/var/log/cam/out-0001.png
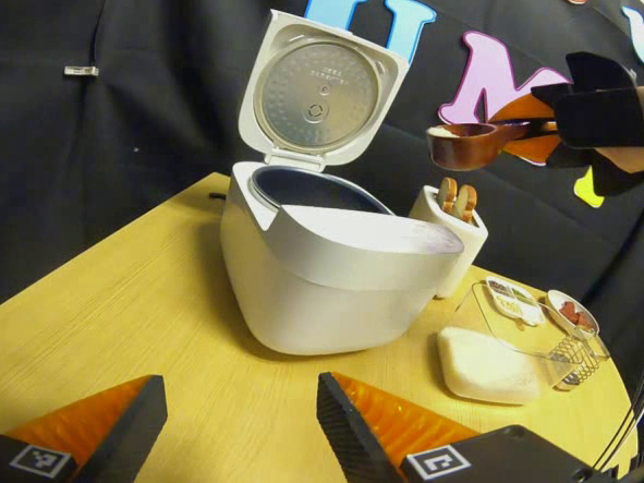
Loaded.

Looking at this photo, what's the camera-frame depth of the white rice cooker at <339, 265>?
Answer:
300 millimetres
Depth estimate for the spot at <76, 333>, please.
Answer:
282 millimetres
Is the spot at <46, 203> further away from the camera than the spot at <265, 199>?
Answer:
yes
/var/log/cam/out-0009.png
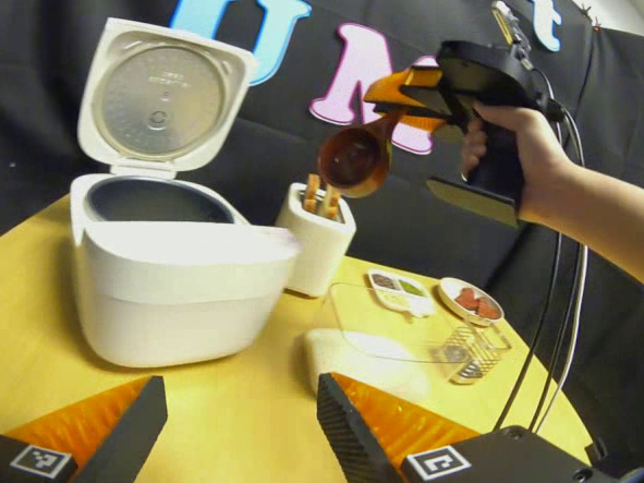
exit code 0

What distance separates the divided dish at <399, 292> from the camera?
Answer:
762 millimetres
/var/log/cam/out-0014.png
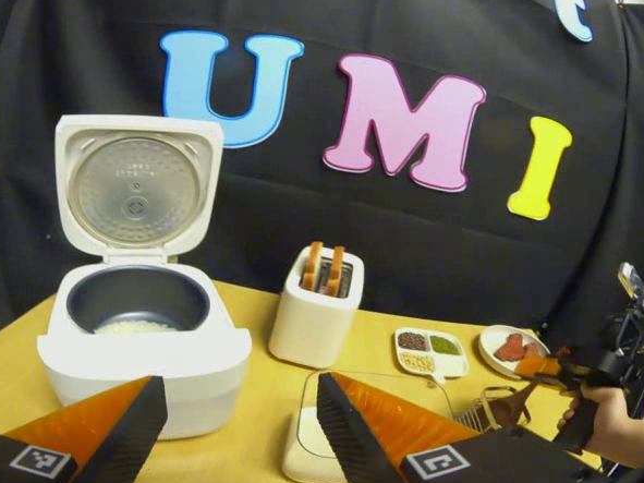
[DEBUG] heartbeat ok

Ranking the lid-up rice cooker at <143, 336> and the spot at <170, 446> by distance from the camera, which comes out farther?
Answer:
the spot at <170, 446>
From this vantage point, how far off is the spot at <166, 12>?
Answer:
599 millimetres
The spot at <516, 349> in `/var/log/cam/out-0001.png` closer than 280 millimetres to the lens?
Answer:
no
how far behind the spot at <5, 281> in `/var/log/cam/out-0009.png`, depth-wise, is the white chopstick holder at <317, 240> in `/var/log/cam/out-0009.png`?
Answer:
256 millimetres
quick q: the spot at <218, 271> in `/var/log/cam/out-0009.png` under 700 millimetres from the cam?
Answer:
yes
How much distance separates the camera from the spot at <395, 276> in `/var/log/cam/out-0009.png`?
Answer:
838 millimetres
